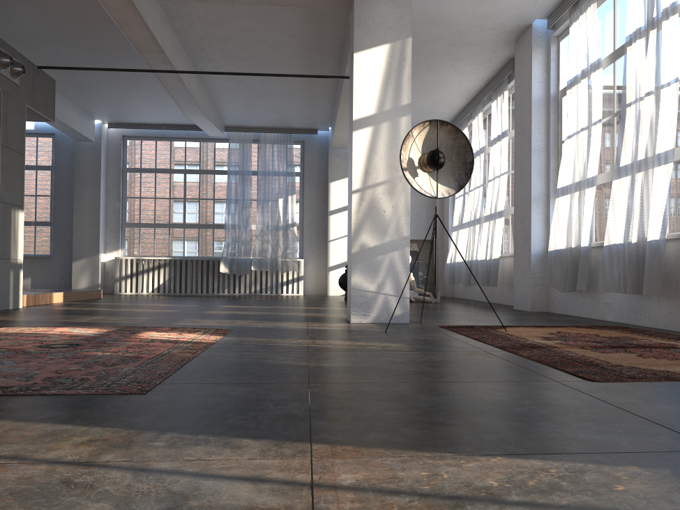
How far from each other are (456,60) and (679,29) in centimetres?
464

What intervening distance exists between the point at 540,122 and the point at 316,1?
3.62 m

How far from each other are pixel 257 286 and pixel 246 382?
12.0 metres

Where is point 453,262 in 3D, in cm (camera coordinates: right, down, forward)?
(240, 15, 1297)

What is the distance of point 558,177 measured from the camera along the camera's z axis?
25.5ft

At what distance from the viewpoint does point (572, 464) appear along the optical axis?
1.50 m

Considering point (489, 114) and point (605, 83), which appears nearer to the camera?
point (605, 83)

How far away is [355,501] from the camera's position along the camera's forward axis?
4.12 feet

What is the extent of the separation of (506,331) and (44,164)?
13.0m

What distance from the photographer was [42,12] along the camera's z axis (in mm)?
8493

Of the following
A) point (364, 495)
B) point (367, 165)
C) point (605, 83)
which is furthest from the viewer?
point (605, 83)

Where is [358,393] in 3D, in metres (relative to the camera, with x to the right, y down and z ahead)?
(0.07, 0.55, 2.41)

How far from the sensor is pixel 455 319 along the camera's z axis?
22.0 ft

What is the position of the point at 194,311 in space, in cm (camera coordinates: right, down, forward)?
(-181, 71, 778)

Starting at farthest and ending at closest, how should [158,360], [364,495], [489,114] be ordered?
[489,114]
[158,360]
[364,495]

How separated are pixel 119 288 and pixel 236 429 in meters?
13.8

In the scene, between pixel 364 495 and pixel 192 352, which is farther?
pixel 192 352

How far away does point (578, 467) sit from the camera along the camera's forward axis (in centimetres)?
148

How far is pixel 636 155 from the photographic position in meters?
5.98

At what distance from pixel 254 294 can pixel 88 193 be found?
4.42 metres

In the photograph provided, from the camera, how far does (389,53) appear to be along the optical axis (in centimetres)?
621

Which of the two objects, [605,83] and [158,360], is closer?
[158,360]

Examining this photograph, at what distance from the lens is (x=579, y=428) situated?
1859mm
